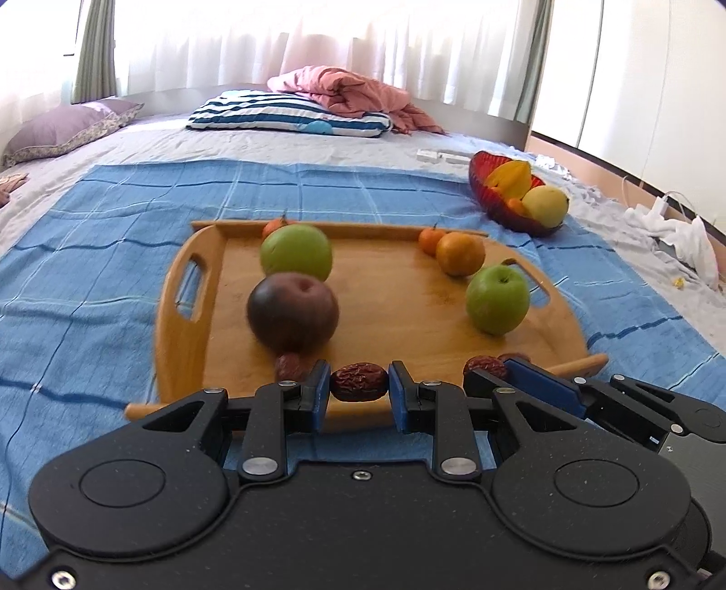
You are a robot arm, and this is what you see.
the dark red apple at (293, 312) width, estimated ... 6 cm
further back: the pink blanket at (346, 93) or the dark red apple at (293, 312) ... the pink blanket
